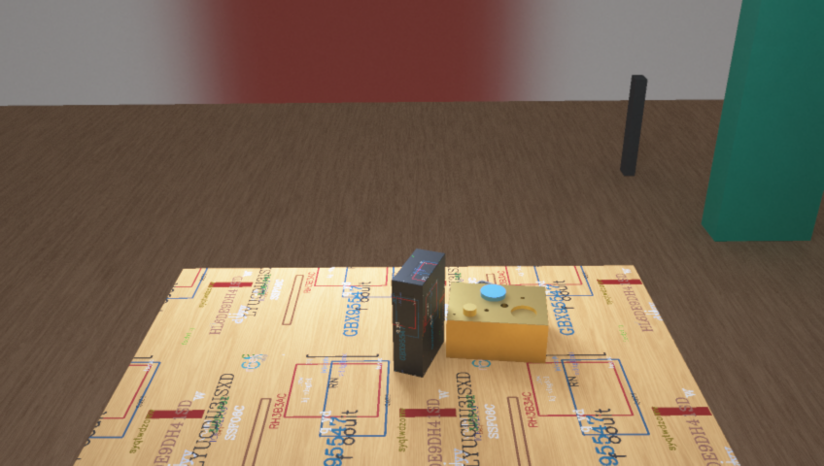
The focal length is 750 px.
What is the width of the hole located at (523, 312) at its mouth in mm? 42
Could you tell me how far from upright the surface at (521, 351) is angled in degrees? 0
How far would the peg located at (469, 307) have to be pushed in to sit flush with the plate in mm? 12
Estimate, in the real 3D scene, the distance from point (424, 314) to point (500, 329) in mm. 140
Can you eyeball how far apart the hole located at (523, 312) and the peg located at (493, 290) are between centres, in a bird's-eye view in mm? 71
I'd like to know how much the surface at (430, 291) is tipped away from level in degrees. 90
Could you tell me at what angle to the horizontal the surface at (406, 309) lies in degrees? 90
